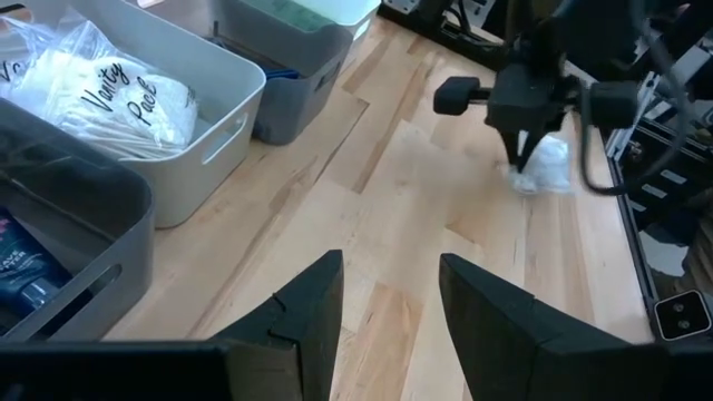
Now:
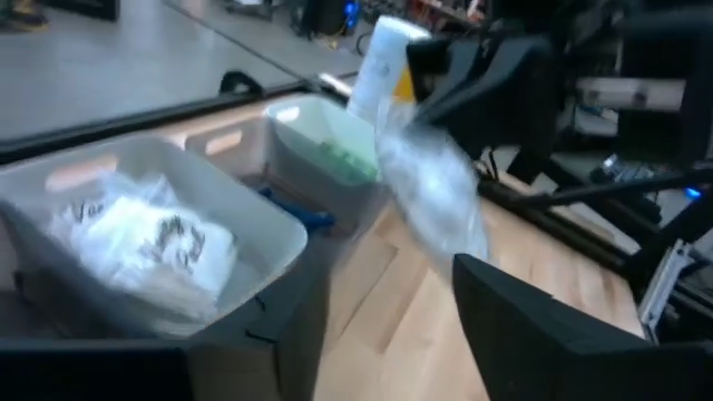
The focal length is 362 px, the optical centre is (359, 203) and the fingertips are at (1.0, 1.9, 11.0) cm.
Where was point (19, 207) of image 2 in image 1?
out of view
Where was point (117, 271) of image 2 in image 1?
[62, 121]
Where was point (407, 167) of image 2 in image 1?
out of view
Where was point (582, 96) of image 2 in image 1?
out of view
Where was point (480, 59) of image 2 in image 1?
out of view
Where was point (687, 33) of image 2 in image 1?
out of view
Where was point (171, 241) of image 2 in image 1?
[116, 91]
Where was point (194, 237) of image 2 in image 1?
[143, 88]
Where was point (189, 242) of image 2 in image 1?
[139, 92]
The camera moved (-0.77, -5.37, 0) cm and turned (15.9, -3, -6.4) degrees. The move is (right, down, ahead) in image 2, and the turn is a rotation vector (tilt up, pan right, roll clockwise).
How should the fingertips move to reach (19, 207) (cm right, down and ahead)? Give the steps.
In image 1: out of view, so can't triangulate
Depth: about 23.5 cm
Right of the camera: about -22.4 cm
Down from the camera: about 0.3 cm
Offset = (right, down, depth) - fingertips = (-22.4, 0.3, 23.5) - (1.0, 1.9, 11.0) = (-23.4, -1.6, 12.5) cm
Between the fingers? no
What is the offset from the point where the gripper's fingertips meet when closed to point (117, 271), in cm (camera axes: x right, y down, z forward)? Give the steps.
In image 1: (62, 121)
Lens distortion: small
With the camera's turn undone = (62, 121) rotated by (-15.9, 3, 6.4) degrees = (106, 195)
Parallax in y = 195 - 271 = -76 px
Pixels from centre = 195 - 203 = -8 px
Depth = (focal length * move down - pixels from centre * move ahead) / parallax = (362 * (-5.37) - (-8) * 0) / (-76) = (-1943.94 - 0) / (-76) = -1943.94 / (-76) = 25.6 cm
Right of the camera: about -17.4 cm
Down from the camera: about 4.8 cm
Offset = (right, down, depth) - fingertips = (-17.4, 4.8, 25.6) - (1.0, 1.9, 11.0) = (-18.4, 2.9, 14.6) cm
Between the fingers? no
